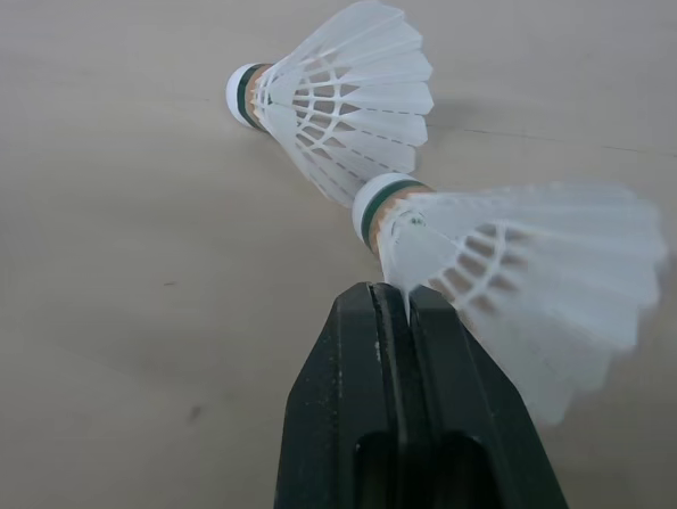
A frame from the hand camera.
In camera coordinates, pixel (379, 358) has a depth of 6.6 cm.
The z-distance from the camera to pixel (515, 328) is 10.9 cm.
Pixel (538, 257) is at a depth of 11.2 cm.
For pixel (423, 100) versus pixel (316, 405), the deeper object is pixel (423, 100).
